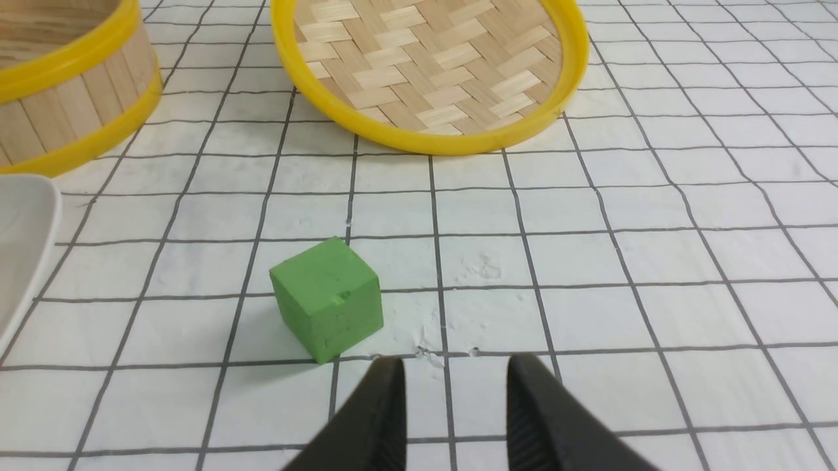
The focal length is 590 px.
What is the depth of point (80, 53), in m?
0.34
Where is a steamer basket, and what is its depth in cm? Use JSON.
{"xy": [443, 76], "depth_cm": 42.9}
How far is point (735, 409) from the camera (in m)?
0.24
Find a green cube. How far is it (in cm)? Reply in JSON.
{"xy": [327, 290], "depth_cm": 24.5}
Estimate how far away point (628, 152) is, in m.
0.38
